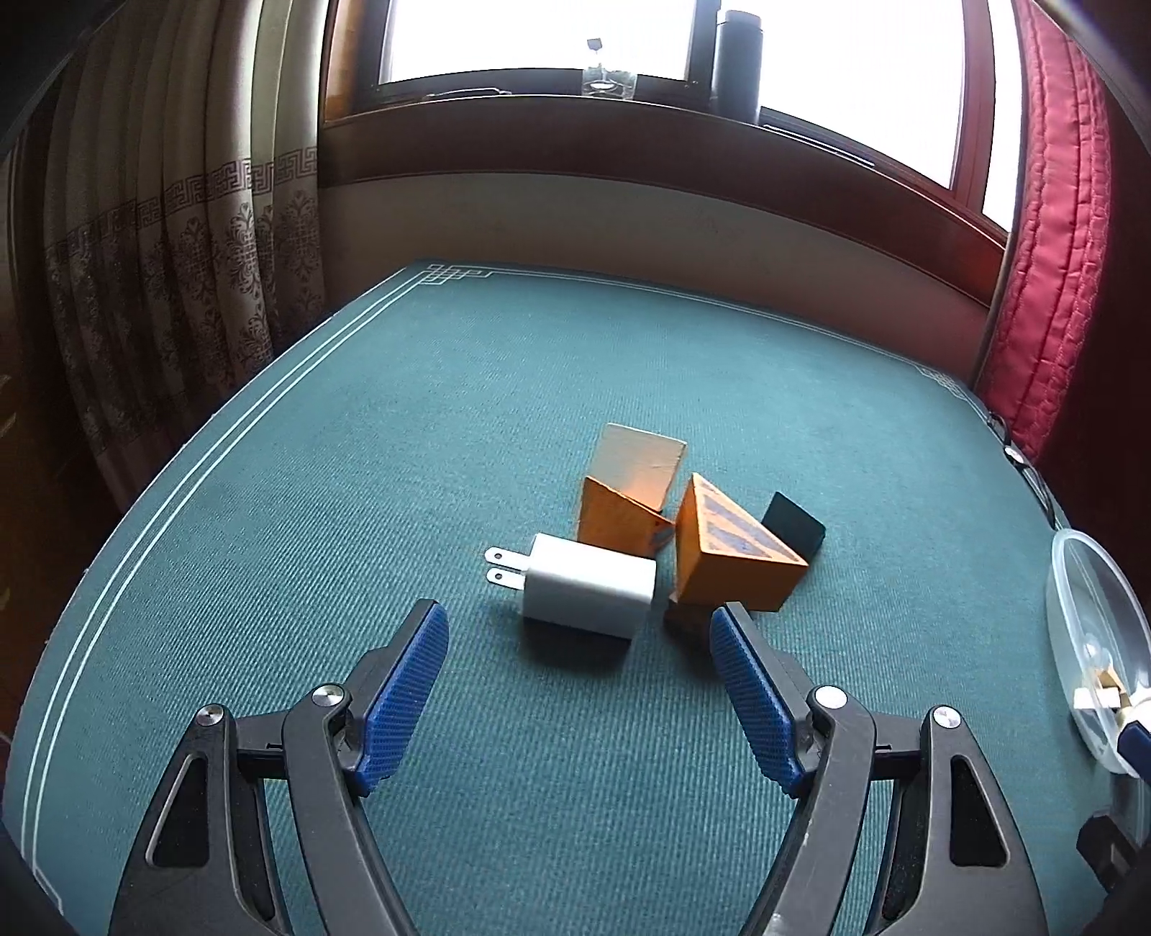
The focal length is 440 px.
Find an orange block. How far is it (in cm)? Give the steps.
Location: (613, 521)
Opposite edges: (579, 508), (672, 532)
Size in the image = √((672 - 579)² + (532 - 508)²) = 96 px
Actual size ≈ 3.7 cm
Depth = focal length × actual size / size in the image = 440 × 3.7 / 96 = 17.0 cm
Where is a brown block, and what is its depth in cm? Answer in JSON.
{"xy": [725, 554], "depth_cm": 13.7}
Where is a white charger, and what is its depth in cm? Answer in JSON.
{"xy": [581, 586], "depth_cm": 14.0}
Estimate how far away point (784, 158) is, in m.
0.39
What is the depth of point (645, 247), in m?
0.49
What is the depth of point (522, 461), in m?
0.23
